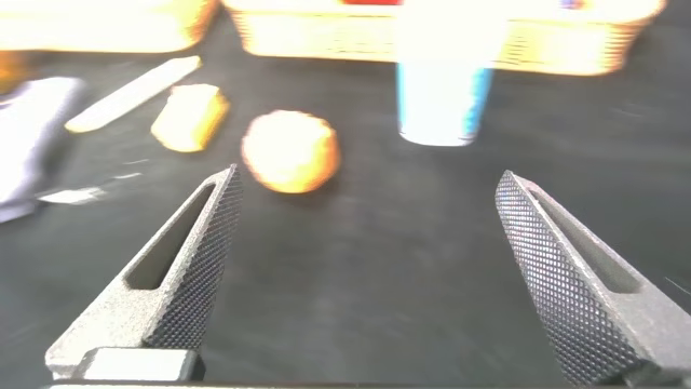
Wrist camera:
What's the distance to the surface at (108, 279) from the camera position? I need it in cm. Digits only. 33.4
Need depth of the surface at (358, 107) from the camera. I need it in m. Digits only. 0.375
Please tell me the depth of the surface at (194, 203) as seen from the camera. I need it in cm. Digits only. 10.7
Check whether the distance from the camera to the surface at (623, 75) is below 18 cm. Nope.
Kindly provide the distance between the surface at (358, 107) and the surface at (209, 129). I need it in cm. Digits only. 16.6
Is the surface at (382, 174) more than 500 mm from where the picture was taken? Nope.
